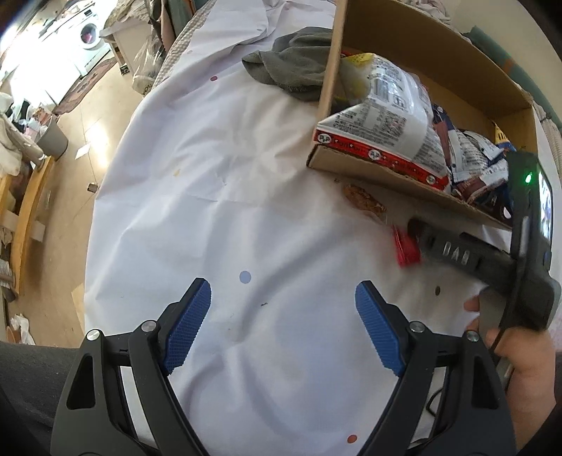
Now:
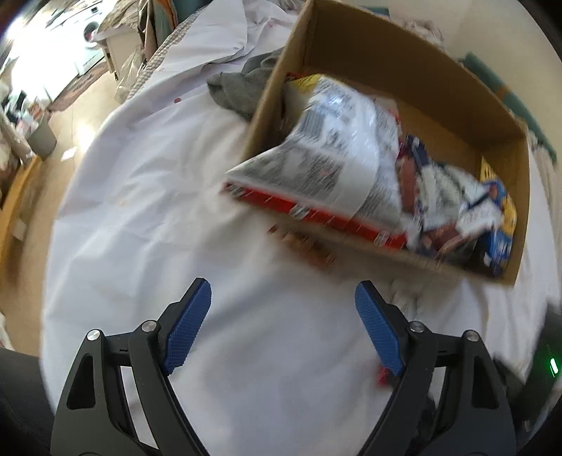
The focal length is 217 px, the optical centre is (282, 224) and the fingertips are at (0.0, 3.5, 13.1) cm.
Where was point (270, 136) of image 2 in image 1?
[335, 100]
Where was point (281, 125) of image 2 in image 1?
[343, 92]
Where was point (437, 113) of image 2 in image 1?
[455, 86]
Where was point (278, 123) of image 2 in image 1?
[339, 91]
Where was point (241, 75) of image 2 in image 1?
[275, 54]
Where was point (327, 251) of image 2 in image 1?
[379, 202]
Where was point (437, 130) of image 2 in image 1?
[456, 101]
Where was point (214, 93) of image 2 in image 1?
[251, 70]
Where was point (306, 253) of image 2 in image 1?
[361, 204]
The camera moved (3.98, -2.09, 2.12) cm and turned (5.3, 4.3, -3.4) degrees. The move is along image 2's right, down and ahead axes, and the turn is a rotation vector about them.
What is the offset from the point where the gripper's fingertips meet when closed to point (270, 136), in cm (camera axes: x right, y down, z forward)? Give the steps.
In image 1: (335, 100)
Lens distortion: too large to triangulate
Estimated depth ≈ 12.3 cm
Right of the camera ≈ -0.7 cm
Down from the camera ≈ -5.4 cm
Offset = (right, down, depth) − fingertips = (-0.7, -5.4, 12.3) − (0.0, 3.5, 13.1) = (-0.7, -8.9, -0.8) cm
Would the fingertips close on that exact spot? no
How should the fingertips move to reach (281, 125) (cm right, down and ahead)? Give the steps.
In image 1: (343, 92)
Lens distortion: too large to triangulate
Estimated depth ≈ 12.5 cm
Right of the camera ≈ 0.0 cm
Down from the camera ≈ -6.2 cm
Offset = (right, down, depth) − fingertips = (0.0, -6.2, 12.5) − (0.0, 3.5, 13.1) = (0.0, -9.7, -0.6) cm
Would the fingertips close on that exact spot? no
